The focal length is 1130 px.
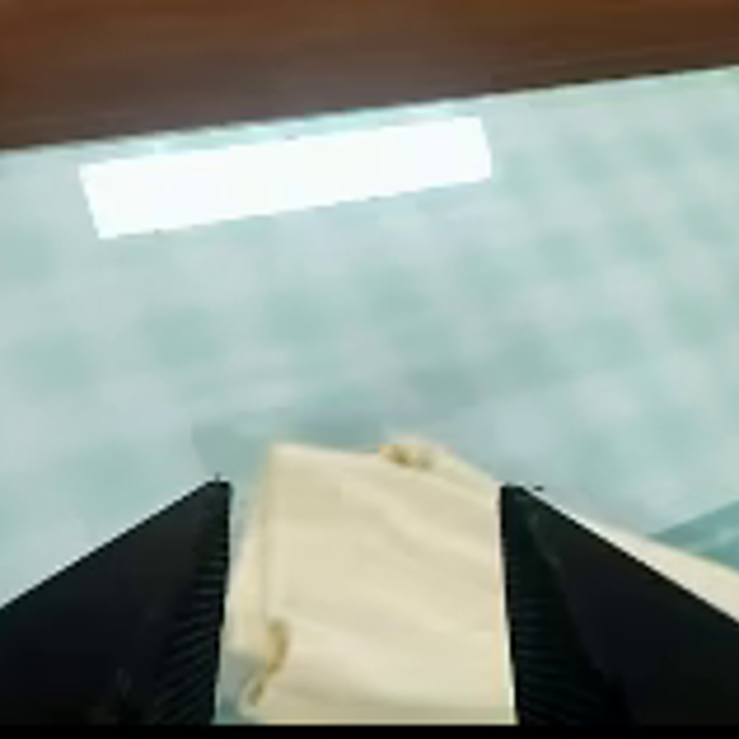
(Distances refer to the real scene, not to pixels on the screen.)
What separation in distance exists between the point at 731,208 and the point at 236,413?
0.49 m

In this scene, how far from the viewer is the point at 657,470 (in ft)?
2.50

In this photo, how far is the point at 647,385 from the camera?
79.9 cm

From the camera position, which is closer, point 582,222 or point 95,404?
point 95,404

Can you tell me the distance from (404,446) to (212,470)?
121 millimetres

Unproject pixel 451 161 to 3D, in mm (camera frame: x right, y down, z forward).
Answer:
(62, -158, 851)

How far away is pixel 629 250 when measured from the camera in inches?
34.09

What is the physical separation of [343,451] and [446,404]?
0.276ft

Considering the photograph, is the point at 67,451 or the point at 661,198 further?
the point at 661,198

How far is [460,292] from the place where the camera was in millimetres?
784

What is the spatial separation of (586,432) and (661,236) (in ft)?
0.70

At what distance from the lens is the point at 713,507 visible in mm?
762

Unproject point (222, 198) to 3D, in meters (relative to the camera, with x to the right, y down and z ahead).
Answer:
(-0.099, -0.115, 0.756)

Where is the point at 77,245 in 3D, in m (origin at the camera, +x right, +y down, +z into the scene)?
(-0.181, -0.077, 0.695)

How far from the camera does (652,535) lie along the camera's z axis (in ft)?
2.41

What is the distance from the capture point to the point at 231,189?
2.502 feet

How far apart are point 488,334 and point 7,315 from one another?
316mm

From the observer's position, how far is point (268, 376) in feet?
2.28

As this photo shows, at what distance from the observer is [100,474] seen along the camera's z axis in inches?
24.62

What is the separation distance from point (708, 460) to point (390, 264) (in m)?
0.26

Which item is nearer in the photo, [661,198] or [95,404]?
[95,404]
